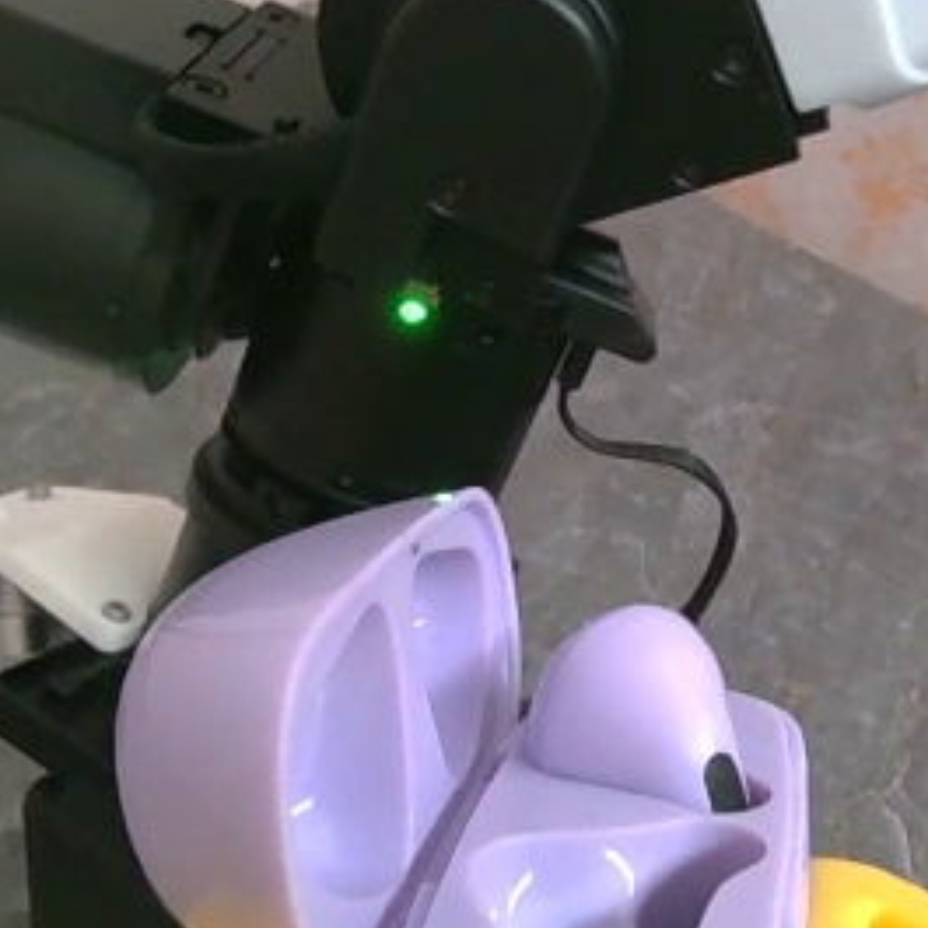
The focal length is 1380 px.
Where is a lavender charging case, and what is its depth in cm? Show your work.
Pixel: (344, 817)
Opposite edges: (152, 880), (807, 880)
Apparent size = 807 - 152 = 655 px
Physical size ≈ 3.4 cm
Depth = focal length · physical size / apparent size = 1380 · 3.4 / 655 = 7.2 cm
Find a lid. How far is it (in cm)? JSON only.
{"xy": [299, 709], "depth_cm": 6.5}
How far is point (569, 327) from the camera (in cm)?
24.1
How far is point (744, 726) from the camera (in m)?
0.09
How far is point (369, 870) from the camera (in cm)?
7.4
